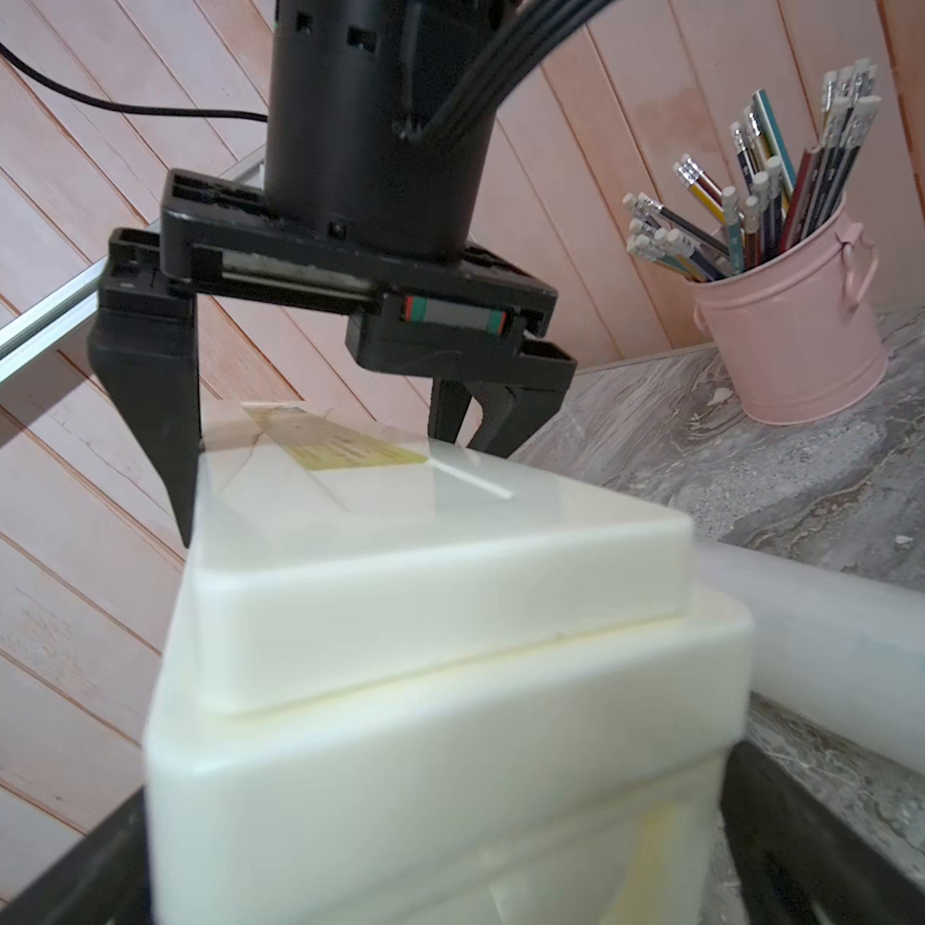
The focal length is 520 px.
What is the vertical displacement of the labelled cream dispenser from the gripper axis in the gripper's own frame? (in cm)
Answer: I'd say 5 cm up.
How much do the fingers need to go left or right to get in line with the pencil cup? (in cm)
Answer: 20 cm to the right, approximately.
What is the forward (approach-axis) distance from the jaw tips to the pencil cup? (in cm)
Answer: I'd say 26 cm.
